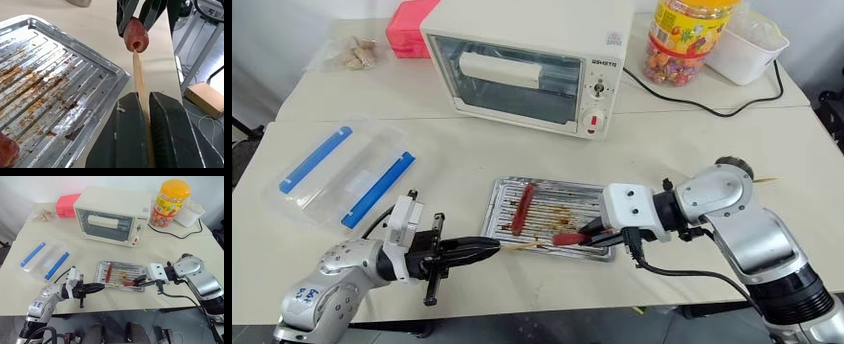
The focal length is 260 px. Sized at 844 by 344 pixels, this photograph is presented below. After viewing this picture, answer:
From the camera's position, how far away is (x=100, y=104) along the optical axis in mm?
247

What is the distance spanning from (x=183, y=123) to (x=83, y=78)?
0.210 m

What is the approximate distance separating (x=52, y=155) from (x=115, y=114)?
4.72 inches

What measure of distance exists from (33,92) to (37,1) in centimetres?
24.2

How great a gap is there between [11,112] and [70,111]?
0.157ft

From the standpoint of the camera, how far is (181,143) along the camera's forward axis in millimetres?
63

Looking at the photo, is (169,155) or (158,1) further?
(158,1)

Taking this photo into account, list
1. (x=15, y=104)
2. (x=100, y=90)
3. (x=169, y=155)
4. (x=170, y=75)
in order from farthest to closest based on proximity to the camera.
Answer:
(x=170, y=75), (x=100, y=90), (x=15, y=104), (x=169, y=155)

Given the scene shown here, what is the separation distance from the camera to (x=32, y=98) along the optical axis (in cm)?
22.4

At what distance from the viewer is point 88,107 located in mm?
238

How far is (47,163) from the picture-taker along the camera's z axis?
0.173 metres

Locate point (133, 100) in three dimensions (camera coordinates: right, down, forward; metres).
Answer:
(0.007, 0.005, 0.084)

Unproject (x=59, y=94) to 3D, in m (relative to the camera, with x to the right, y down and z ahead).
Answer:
(-0.048, 0.010, 0.239)

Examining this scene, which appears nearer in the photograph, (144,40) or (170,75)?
(144,40)

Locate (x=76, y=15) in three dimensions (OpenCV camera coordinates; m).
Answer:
(-0.058, -0.112, 0.429)

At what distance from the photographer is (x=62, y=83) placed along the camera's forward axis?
25.4cm

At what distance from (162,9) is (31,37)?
6.27 inches

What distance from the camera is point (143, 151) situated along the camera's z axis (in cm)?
6.2

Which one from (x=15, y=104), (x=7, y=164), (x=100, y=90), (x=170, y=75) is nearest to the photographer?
(x=7, y=164)

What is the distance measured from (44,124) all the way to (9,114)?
27mm

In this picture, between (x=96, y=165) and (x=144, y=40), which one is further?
(x=144, y=40)

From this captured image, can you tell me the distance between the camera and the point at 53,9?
41.6 centimetres

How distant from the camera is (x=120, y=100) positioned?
0.278 ft
